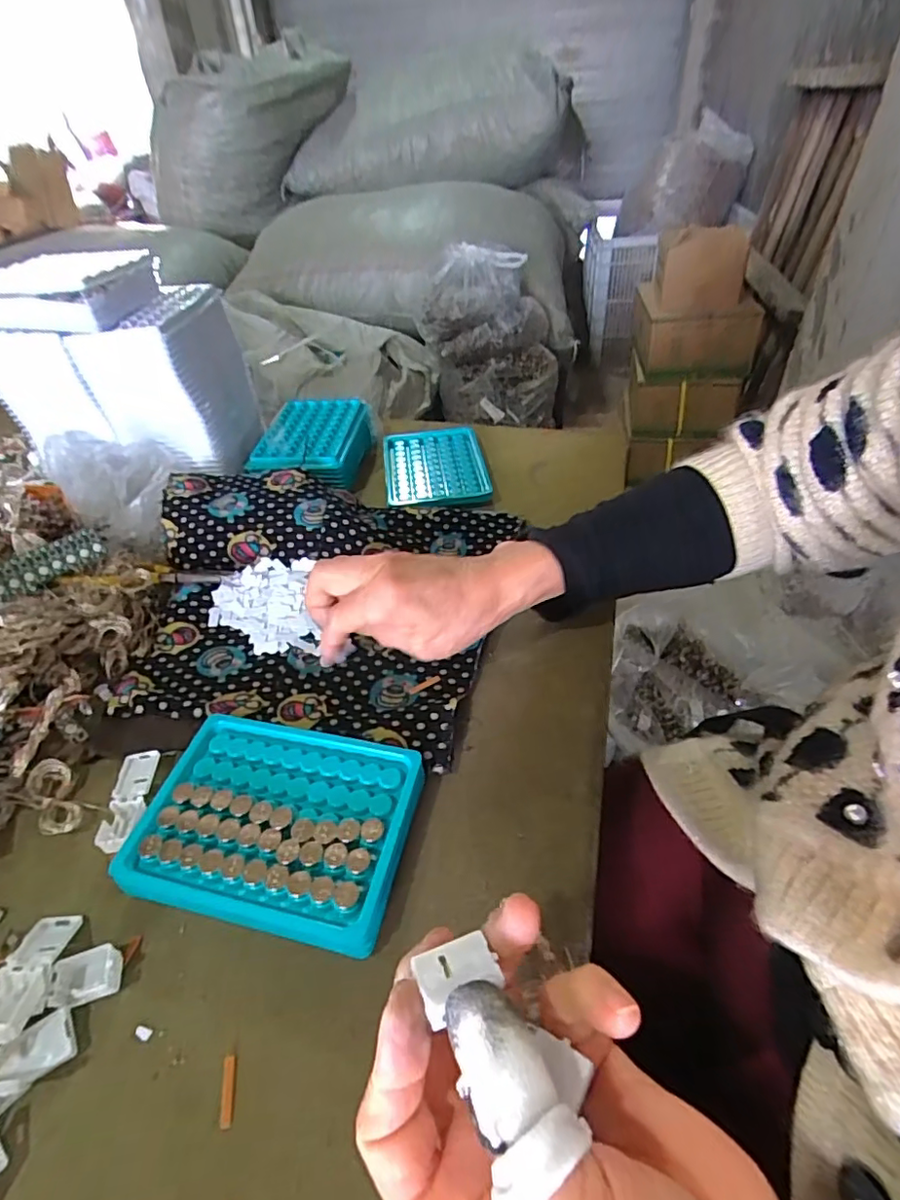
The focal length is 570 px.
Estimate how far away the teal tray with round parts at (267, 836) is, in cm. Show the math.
Endpoints: (115, 854), (381, 927)
Physical size ≈ 14.4 cm
Size in the image = √((381 − 115)² + (927 − 854)²) = 276 px
Distance from the camera = focal length × physical size ÷ size in the image = 570 × 14.4 ÷ 276 = 29.7 cm
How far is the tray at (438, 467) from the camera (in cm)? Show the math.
Endpoints: (383, 467), (488, 467)
Physical size ≈ 10.4 cm
Size in the image = 488 − 383 = 105 px
Distance from the camera = focal length × physical size ÷ size in the image = 570 × 10.4 ÷ 105 = 56.5 cm
